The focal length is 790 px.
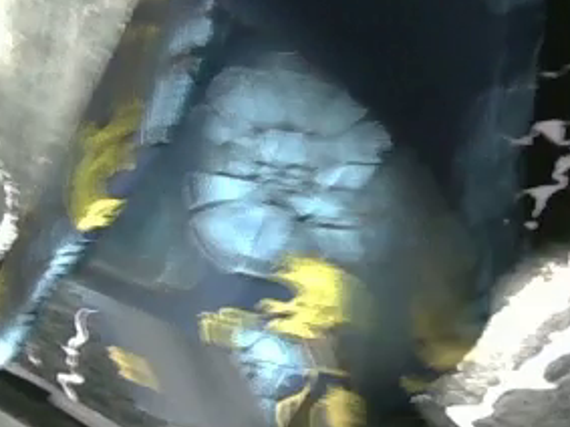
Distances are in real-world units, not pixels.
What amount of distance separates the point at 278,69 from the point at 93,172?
0.03 metres

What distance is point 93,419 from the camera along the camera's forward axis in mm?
277

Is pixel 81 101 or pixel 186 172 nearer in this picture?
pixel 186 172

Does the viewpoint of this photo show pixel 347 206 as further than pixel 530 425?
No

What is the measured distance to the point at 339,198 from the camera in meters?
0.11

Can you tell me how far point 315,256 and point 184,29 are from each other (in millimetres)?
36

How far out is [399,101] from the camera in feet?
0.29

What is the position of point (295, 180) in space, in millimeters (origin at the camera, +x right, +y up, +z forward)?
(2, 4, 107)

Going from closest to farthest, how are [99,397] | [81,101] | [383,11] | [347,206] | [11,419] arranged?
[383,11]
[347,206]
[81,101]
[99,397]
[11,419]

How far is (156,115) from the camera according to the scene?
10.6 centimetres

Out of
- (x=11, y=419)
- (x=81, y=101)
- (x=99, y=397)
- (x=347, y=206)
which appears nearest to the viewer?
(x=347, y=206)

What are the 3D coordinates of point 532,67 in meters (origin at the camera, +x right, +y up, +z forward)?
(0.031, 0.018, 0.098)

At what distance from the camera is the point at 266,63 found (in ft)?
0.32

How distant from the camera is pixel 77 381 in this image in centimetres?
23.7

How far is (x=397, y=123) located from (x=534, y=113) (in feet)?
0.08

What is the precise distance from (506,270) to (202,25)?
0.193 feet

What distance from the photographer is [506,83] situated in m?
0.09

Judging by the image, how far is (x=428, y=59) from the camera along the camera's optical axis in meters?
0.09

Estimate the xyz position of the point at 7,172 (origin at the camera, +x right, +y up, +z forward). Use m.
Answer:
(-0.058, 0.008, 0.175)

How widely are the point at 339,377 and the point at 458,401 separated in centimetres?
3.8

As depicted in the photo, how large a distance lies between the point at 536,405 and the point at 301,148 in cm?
7.7

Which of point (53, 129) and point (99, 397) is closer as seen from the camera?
point (53, 129)

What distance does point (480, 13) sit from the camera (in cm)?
8.5
